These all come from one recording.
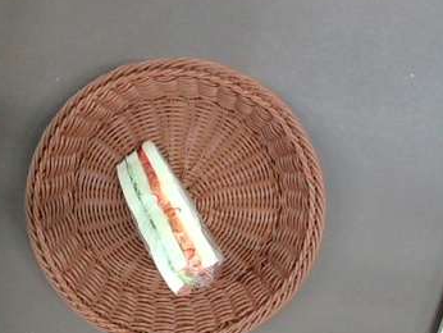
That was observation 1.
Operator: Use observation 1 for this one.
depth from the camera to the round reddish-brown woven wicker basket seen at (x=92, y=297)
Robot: 51.0 cm
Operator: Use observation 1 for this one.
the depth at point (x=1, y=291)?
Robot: 54.2 cm
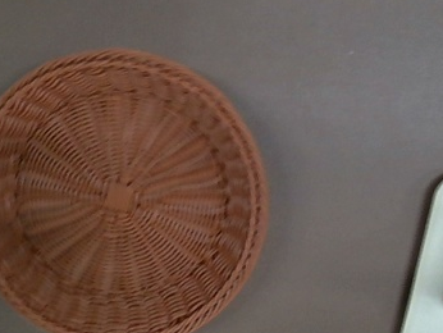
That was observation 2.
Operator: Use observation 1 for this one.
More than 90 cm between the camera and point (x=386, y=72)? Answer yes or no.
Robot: no
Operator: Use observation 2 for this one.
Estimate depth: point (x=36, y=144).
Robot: 49.5 cm
